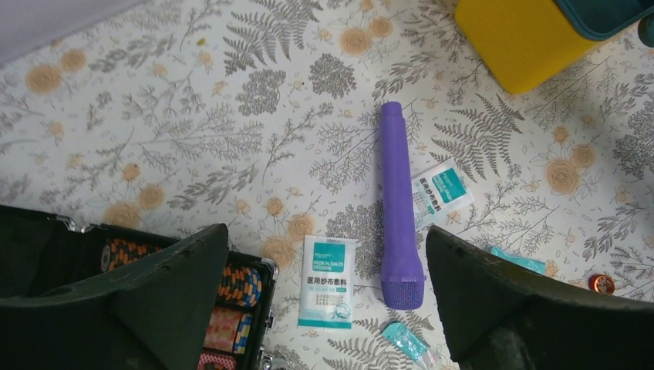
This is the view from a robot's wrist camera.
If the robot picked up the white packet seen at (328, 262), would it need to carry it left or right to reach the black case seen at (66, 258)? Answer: left
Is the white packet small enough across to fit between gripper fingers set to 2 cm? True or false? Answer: False.
